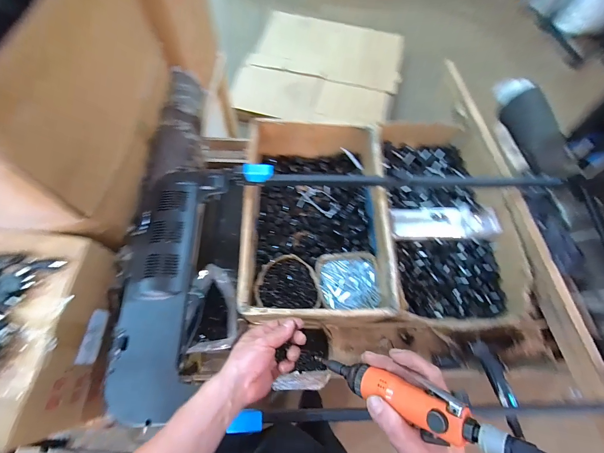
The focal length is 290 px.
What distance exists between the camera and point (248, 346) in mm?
443

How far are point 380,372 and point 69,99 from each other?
23.89 inches

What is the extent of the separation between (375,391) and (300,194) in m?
0.61

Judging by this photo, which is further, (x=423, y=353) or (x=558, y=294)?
(x=423, y=353)

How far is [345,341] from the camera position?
0.80m

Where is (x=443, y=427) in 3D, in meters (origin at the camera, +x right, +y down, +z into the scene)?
(0.138, 0.195, 0.282)

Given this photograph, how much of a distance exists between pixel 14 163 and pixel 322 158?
69.8 cm

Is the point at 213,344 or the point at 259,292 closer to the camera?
the point at 213,344

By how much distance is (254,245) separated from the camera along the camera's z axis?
791 millimetres

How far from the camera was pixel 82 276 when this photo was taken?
1.750ft

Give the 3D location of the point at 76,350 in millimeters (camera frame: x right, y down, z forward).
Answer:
(-426, 234, 547)

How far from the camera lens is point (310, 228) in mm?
854

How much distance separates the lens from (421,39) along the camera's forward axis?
1.98 metres

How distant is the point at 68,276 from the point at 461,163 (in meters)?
1.09

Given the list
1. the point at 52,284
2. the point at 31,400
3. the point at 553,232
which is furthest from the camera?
the point at 553,232

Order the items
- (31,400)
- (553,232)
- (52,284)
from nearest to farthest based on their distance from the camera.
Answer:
(31,400)
(52,284)
(553,232)

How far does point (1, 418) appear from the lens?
0.44 m

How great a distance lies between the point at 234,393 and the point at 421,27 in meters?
2.40

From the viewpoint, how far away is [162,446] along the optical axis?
343 mm

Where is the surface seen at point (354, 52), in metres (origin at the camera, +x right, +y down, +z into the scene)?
(0.363, -1.204, 1.999)

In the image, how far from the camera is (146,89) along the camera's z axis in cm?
70.1

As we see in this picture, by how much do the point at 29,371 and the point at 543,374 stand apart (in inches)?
47.15

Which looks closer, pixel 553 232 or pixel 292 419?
pixel 292 419
